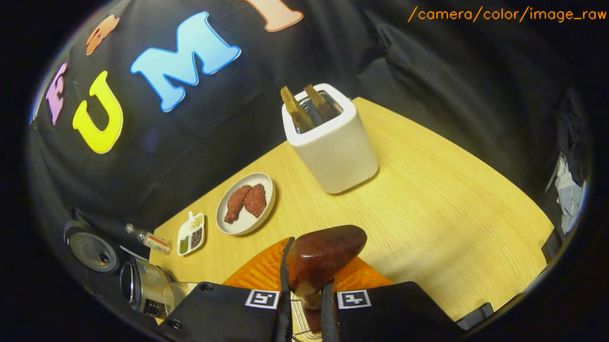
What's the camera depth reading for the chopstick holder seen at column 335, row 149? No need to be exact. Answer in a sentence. The chopstick holder seen at column 335, row 149 sits 29 centimeters from the camera.
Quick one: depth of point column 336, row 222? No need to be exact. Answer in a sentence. From the viewpoint of this photo, point column 336, row 222 is 34 centimeters away.
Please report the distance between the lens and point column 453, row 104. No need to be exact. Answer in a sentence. The range from the camera to point column 453, row 104 is 52 centimeters.
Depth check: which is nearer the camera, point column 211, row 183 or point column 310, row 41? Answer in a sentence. Of point column 211, row 183 and point column 310, row 41, the lower depth value goes to point column 310, row 41.
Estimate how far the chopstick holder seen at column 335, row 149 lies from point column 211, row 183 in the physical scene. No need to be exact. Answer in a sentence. Measured in 3D, the distance from point column 211, row 183 to the chopstick holder seen at column 335, row 149 is 66 centimeters.
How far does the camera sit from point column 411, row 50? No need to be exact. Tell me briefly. Point column 411, row 50 is at a depth of 49 centimeters.
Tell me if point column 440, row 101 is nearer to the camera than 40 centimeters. no
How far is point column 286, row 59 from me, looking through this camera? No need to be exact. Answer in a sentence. The distance between the lens and point column 286, row 59 is 61 centimeters.
